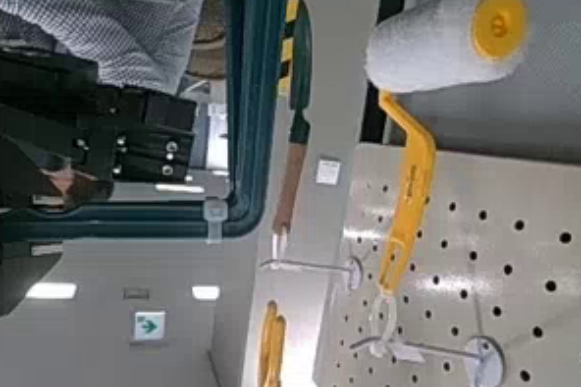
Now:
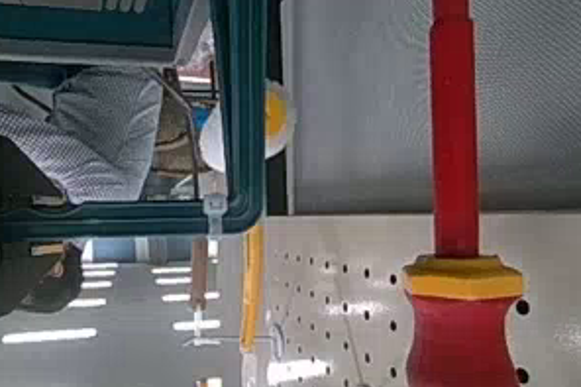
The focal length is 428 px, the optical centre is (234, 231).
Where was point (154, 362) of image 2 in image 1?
[152, 265]
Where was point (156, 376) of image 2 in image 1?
[153, 278]
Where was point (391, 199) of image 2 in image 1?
[555, 146]
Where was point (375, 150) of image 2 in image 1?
[543, 86]
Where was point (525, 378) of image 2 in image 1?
out of view
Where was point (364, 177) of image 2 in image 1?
[514, 116]
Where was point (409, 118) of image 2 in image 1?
out of view
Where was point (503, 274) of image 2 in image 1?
moved
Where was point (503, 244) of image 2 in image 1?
out of view
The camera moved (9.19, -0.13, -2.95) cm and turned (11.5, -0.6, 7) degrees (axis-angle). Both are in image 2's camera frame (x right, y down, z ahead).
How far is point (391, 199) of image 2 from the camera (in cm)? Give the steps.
In image 1: (555, 146)
Lens distortion: small
Without the rotation = (555, 146) rotated by (-11.5, 0.6, -7) degrees = (546, 195)
Disparity in x = 546 - 391 = 155 px
Pixels from centre = 546 - 234 = 312 px
Depth = (focal length * move right - pixels from centre * move ahead) / disparity = (428 * 9.19 - 312 * (-2.95)) / 155 = (3933.32 - (-920.4)) / 155 = 4853.72 / 155 = 31.3 cm
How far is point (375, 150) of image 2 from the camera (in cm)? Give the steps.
In image 1: (543, 86)
Lens distortion: small
Without the rotation = (543, 86) rotated by (-11.5, 0.6, -7) degrees = (519, 141)
Disparity in x = 519 - 375 = 144 px
Pixels from centre = 519 - 234 = 285 px
Depth = (focal length * move right - pixels from centre * move ahead) / disparity = (428 * 9.19 - 285 * (-2.95)) / 144 = (3933.32 - (-840.75)) / 144 = 4774.07 / 144 = 33.2 cm
